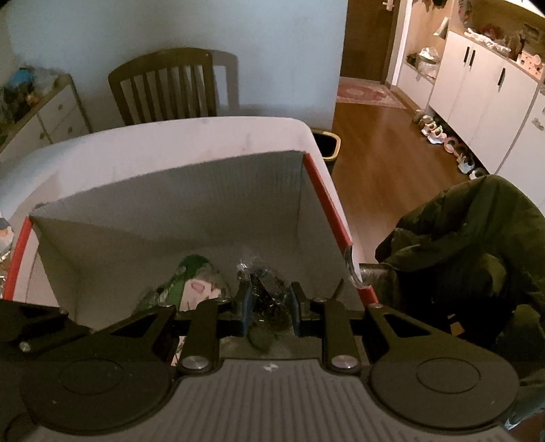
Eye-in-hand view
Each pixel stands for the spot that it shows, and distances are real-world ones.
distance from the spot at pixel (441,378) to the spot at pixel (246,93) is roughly 48.0 inches
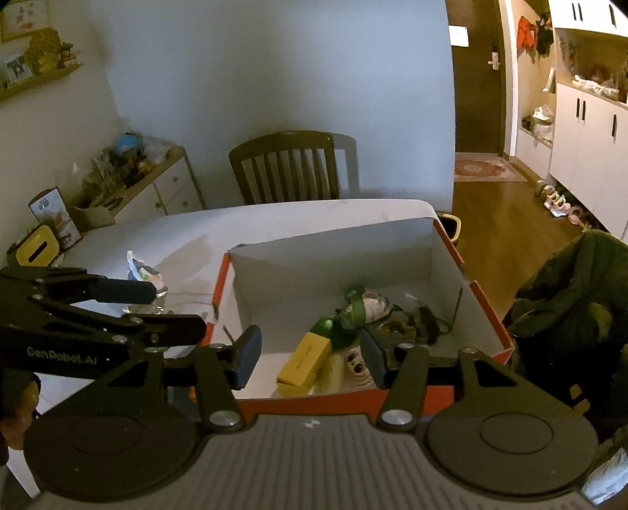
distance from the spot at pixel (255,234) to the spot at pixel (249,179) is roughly 29.7 inches
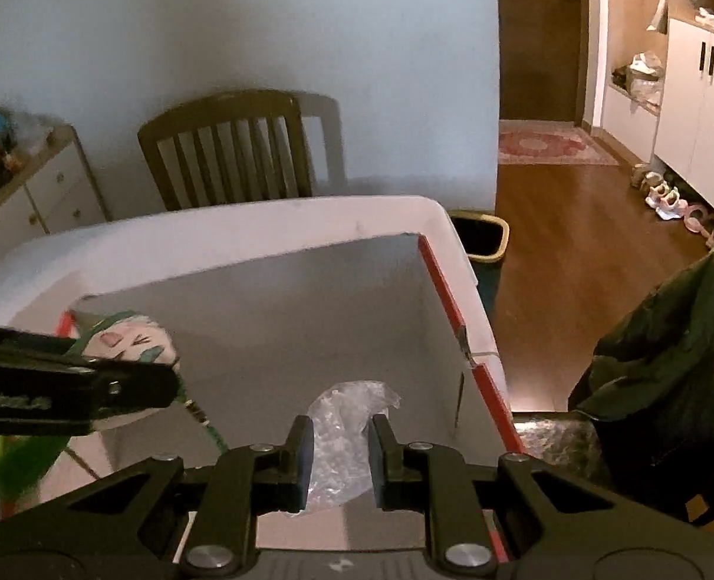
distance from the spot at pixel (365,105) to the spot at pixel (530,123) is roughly 78.5 inches
